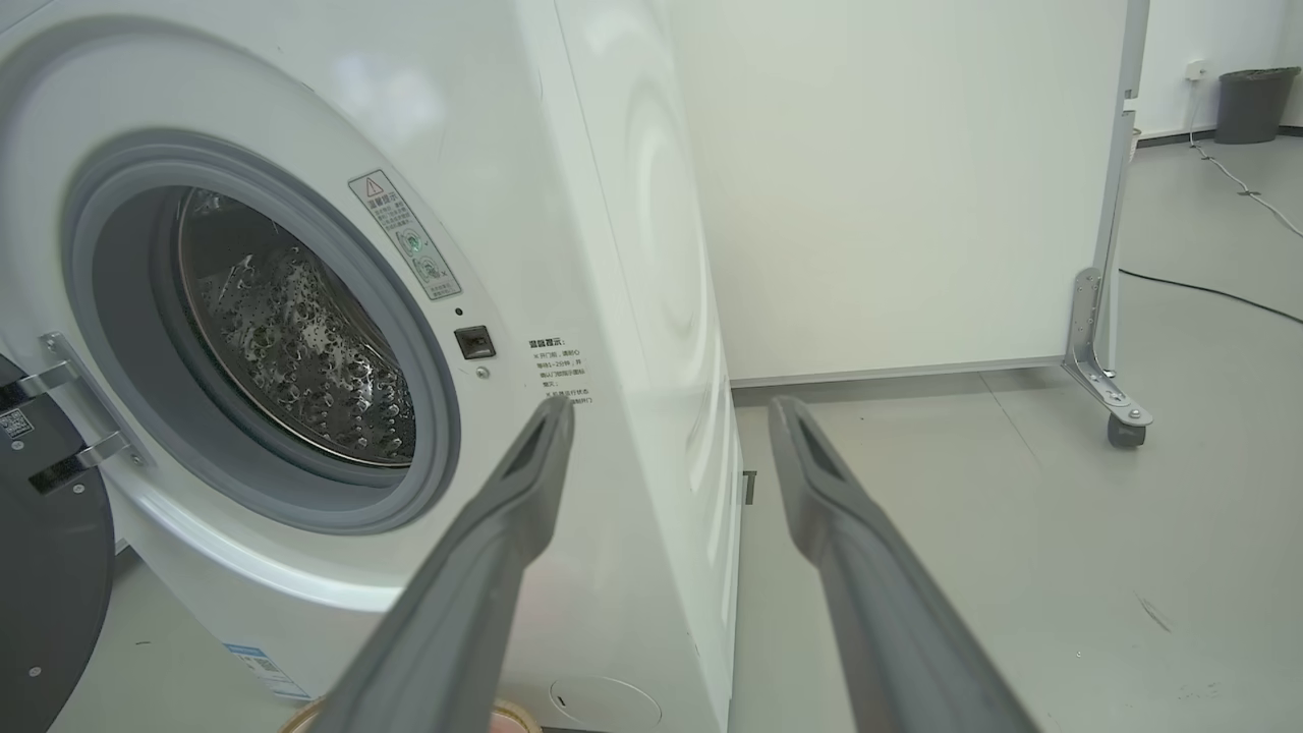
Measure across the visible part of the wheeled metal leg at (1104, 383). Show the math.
Physical size ≈ 25.9 cm
Opposite edges: (1073, 292), (1127, 446)
Size in the image = sqrt((1127 - 1073)^2 + (446 - 292)^2) = 163 px
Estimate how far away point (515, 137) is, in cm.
24.4
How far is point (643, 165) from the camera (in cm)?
39.3
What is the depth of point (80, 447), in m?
0.423
